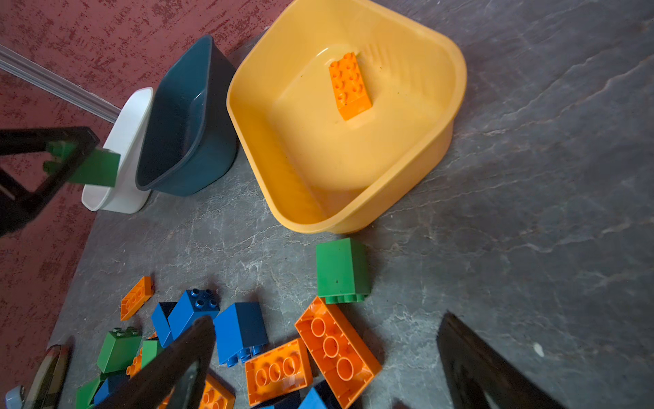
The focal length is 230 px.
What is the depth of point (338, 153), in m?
0.24
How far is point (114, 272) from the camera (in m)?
0.44
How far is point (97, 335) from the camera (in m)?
0.40
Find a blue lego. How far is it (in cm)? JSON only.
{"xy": [242, 337], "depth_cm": 20.2}
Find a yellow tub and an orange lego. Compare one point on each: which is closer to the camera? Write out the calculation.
Yellow tub: at (335, 169), depth ≈ 23.8 cm
Orange lego: at (348, 365), depth ≈ 16.2 cm
Comparison: 16.2 < 23.8
Closer to the camera: orange lego
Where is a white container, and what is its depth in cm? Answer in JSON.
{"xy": [123, 199], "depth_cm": 42.3}
